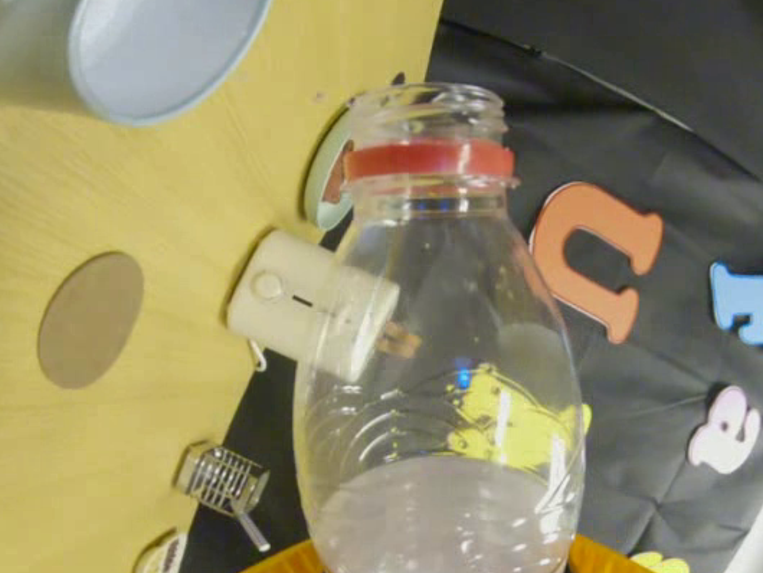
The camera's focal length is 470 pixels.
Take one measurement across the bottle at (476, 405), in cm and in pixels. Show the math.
Physical size ≈ 5.9 cm
Endpoints: (294, 405), (580, 405)
Size in pixels = 580 − 294 = 286 px
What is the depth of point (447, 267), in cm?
8.7
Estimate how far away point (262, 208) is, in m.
0.406
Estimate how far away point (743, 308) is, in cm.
108.1
